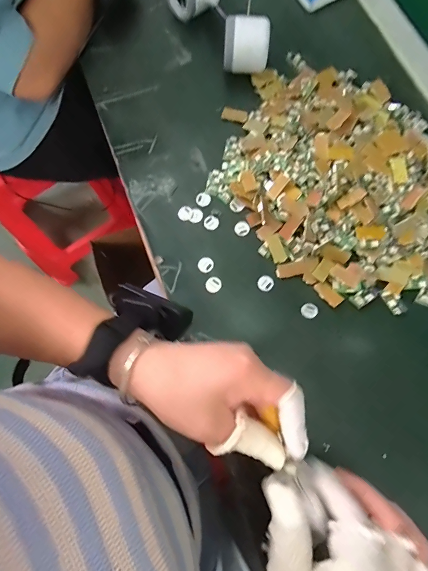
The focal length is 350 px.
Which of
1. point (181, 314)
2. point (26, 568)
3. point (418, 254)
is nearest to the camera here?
point (26, 568)

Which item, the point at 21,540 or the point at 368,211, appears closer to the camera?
the point at 21,540

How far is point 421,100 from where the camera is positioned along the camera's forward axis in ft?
1.541

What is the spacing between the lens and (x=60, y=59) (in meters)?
0.446

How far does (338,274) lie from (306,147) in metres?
0.157

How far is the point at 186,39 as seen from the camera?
491 millimetres

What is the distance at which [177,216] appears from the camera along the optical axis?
408 mm

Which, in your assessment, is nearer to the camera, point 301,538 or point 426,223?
point 301,538

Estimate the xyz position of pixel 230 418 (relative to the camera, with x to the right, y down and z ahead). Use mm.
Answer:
(11, 89, 233)

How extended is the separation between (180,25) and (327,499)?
23.15 inches

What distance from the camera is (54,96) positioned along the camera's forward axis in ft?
2.050

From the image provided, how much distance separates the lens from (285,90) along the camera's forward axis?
1.501 feet

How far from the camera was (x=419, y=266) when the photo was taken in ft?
1.254

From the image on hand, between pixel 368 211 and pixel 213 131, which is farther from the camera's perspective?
pixel 213 131

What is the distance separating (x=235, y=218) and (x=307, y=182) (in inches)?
3.65

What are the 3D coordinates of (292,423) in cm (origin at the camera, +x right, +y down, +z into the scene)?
(5.5, 9.6, 24.3)

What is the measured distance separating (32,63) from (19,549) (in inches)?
19.18

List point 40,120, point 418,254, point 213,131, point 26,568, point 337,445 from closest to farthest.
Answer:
point 26,568
point 337,445
point 418,254
point 213,131
point 40,120

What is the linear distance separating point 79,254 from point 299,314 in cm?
85.4

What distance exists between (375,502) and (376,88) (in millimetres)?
471

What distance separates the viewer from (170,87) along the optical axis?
1.542ft

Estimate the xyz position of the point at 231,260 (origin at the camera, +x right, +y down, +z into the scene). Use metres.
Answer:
(0.020, -0.028, 0.394)

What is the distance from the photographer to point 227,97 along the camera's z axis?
47.1 cm
